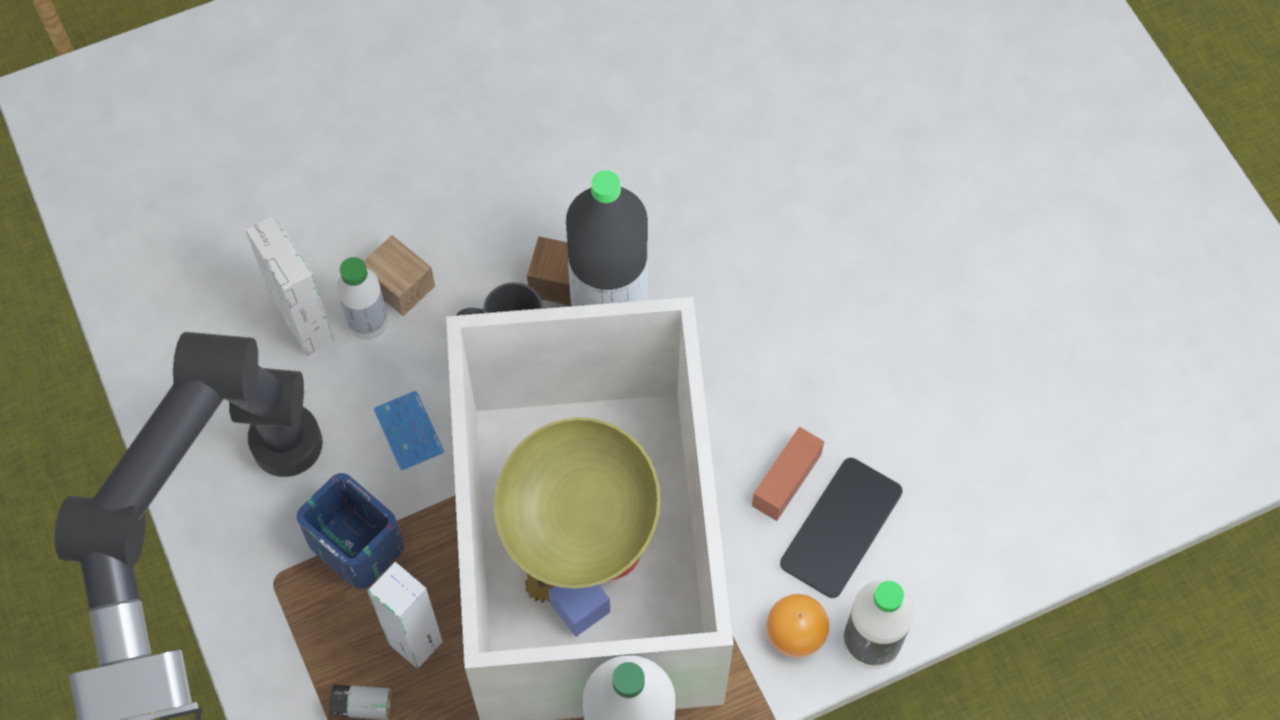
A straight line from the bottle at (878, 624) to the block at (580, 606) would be 0.3 metres long.
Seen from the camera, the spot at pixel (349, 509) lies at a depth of 2.1 metres.
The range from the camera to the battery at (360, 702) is 2.0 metres.
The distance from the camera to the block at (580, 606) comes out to 2.0 metres.
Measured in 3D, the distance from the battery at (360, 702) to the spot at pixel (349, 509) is 0.2 metres.
